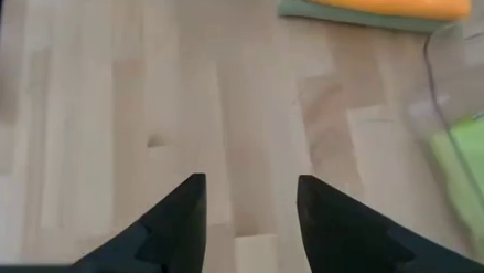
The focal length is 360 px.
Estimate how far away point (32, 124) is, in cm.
47.8
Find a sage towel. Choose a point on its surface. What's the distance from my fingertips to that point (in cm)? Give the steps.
Where the fingertips would meet: at (260, 196), depth ≈ 10.9 cm
Sage towel: at (356, 12), depth ≈ 41.9 cm
Forward = object depth − fingertip depth = 41.9 − 10.9 = 31.0 cm
Right of the fingertips ≈ 14.2 cm
Down from the fingertips ≈ -16.0 cm
Total distance = √(forward² + right² + down²) = √(31.0² + 14.2² + (-16.0)²) = 37.7 cm
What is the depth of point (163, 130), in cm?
43.8
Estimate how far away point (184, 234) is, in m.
0.076
